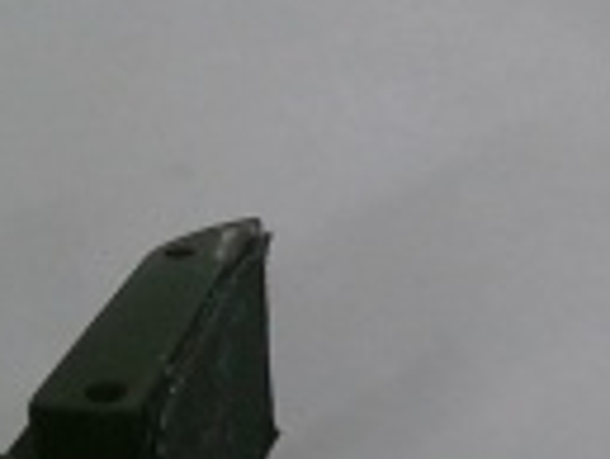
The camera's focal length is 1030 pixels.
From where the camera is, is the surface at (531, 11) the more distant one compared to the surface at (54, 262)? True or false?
true
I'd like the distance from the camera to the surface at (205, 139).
17.1 cm
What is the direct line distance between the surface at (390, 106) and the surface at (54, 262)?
6.0 cm
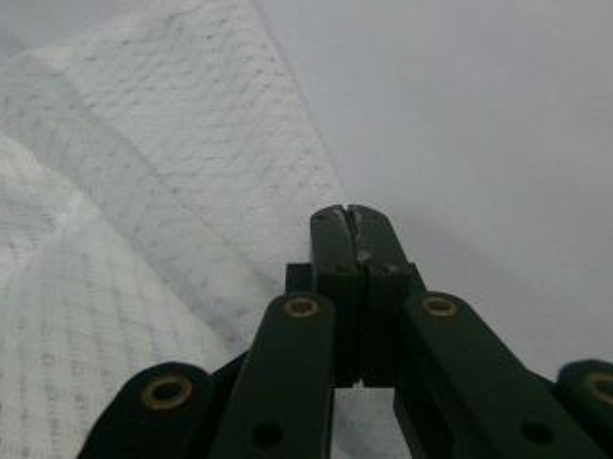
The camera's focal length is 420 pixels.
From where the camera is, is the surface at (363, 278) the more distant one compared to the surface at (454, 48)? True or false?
false
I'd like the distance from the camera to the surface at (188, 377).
6.2 cm
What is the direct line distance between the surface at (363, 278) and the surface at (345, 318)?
0.8 cm
